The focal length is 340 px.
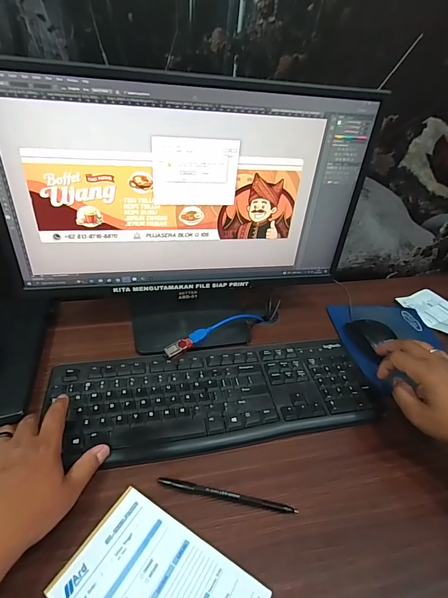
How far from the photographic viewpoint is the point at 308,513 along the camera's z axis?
36.8cm

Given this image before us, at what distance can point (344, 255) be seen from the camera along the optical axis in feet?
2.45

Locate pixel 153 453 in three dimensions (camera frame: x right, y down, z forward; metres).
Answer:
(-0.082, 0.180, 0.399)

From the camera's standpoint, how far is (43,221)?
0.44 meters

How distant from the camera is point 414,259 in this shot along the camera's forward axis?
2.634 feet

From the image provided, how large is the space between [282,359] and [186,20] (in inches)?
18.88

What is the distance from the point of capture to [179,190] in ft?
1.50

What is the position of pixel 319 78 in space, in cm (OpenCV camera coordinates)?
(14.4, -33.3, 51.9)

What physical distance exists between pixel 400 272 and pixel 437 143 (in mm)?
288

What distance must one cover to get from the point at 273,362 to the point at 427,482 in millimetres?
233

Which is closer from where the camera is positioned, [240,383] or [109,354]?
[240,383]

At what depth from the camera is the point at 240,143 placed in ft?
1.44

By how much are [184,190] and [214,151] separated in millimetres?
63

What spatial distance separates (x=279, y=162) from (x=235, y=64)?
0.16 metres

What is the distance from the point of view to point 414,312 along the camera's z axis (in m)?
0.66

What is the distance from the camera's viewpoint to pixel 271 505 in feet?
1.20

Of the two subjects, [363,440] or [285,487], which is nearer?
[285,487]

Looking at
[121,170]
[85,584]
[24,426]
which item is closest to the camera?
[85,584]

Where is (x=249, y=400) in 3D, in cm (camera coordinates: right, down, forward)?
(3.4, 13.5, 45.5)

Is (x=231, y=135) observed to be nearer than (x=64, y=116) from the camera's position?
No

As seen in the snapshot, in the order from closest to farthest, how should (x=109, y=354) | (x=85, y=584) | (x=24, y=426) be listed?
1. (x=85, y=584)
2. (x=24, y=426)
3. (x=109, y=354)

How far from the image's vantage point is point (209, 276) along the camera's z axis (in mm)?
548

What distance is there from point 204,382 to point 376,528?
254 mm
